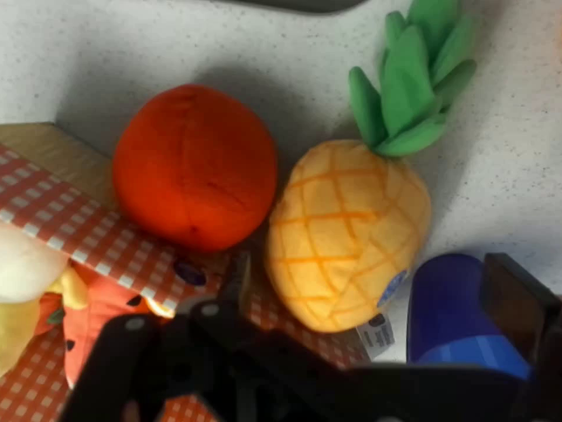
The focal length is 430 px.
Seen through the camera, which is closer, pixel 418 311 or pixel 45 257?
pixel 45 257

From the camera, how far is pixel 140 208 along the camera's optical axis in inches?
7.70

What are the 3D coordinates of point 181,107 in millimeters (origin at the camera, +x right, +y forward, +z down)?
(-45, 194, -47)

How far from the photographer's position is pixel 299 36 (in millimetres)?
219

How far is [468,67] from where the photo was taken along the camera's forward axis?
7.28 inches

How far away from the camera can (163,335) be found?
0.366 feet

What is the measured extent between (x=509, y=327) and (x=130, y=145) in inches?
6.52

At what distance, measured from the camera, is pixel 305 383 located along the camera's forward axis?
0.271 ft

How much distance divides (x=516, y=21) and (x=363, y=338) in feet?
0.62

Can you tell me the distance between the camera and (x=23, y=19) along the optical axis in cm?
22.9

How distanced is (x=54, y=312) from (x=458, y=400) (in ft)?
0.91

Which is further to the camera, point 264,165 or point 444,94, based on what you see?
point 264,165

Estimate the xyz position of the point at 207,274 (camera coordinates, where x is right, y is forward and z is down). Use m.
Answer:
(-0.038, 0.221, 0.032)

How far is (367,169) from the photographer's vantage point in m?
0.19

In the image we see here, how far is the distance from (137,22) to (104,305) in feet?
0.53

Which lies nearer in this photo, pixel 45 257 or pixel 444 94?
pixel 444 94

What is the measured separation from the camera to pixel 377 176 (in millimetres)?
188

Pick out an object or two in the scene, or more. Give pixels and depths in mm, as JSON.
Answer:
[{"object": "blue cup", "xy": [445, 310], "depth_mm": 221}, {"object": "round red toy fruit", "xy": [194, 167], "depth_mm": 186}]
